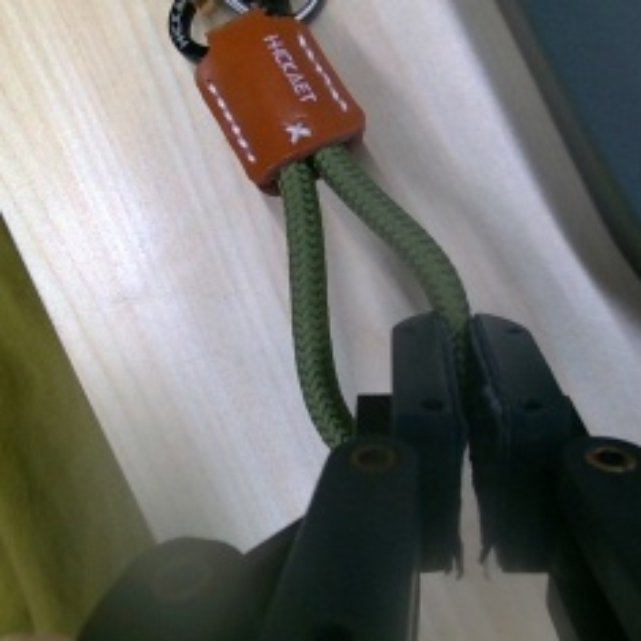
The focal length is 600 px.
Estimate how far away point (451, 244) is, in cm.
13.1
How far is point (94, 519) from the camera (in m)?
0.201
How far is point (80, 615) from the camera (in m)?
0.197
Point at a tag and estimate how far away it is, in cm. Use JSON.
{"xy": [282, 102], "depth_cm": 12.4}
